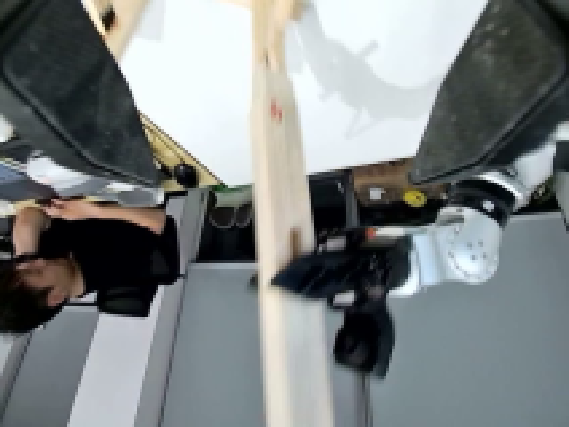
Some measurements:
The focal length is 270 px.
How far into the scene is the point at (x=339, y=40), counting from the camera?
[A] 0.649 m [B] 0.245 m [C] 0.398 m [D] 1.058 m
[C] 0.398 m
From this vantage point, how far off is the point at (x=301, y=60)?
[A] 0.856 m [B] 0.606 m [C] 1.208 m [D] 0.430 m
[D] 0.430 m
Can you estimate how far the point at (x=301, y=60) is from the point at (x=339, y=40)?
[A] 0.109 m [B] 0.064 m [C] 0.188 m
[B] 0.064 m
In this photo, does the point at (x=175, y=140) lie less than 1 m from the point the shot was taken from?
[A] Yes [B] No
[A] Yes
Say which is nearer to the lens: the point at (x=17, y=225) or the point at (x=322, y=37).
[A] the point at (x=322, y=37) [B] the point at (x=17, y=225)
[A] the point at (x=322, y=37)
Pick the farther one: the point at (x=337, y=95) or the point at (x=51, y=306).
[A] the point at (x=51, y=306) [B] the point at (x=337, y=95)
[A] the point at (x=51, y=306)
